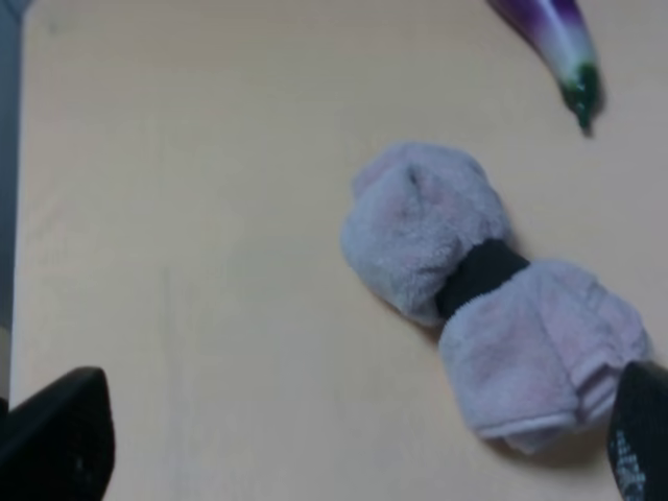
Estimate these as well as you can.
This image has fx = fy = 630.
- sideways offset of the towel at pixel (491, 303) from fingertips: Right by 7.4 centimetres.
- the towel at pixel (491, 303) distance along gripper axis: 18.2 centimetres.
